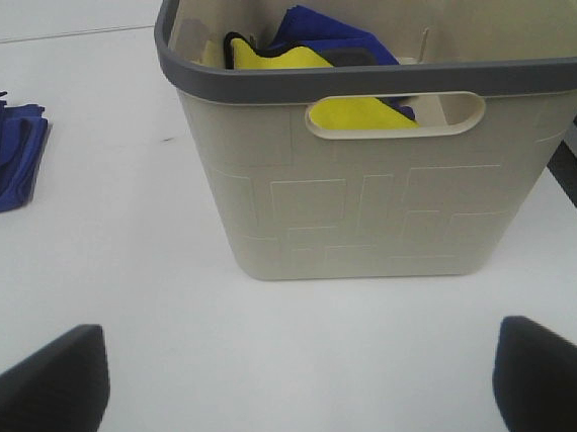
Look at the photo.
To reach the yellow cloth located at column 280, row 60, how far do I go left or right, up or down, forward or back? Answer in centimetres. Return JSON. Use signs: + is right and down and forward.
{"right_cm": -0.8, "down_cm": -4.6, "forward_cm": 41.5}
